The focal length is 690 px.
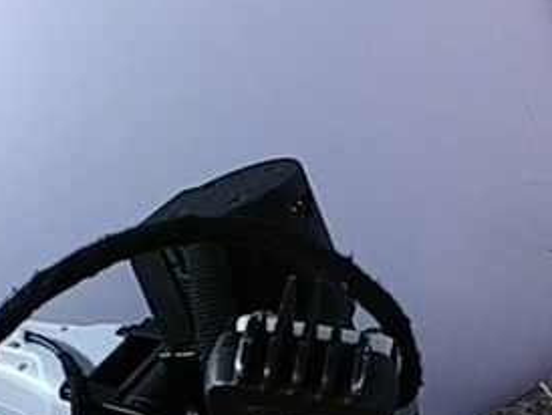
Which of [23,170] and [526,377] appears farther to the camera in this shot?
[526,377]

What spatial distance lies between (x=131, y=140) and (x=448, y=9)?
367 millimetres

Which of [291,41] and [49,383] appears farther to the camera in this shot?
[291,41]

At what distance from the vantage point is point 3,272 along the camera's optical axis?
66.2cm

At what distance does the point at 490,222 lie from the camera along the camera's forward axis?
767 millimetres

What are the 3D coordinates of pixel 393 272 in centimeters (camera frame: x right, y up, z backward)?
(12.9, -7.0, -74.7)

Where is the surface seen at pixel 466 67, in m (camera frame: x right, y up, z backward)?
(0.210, 0.158, -0.739)

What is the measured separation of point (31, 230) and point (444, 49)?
0.475m

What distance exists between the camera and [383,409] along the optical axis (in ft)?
0.398

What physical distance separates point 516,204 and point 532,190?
27 mm

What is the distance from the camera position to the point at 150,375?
0.282 metres

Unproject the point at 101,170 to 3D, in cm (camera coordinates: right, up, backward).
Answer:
(-17.2, 3.9, -67.2)

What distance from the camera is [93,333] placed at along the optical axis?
1.051 feet

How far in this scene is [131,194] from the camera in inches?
26.79

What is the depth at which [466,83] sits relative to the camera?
741mm

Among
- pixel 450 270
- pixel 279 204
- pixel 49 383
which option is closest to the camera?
pixel 279 204

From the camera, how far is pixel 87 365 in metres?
0.299

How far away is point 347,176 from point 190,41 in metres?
0.213

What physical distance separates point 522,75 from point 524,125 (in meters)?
0.058

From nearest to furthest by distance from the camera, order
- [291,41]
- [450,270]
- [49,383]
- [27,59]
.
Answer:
1. [49,383]
2. [27,59]
3. [291,41]
4. [450,270]

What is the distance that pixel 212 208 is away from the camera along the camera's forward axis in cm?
21.9

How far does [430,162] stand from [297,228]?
21.60 inches

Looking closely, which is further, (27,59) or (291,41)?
(291,41)
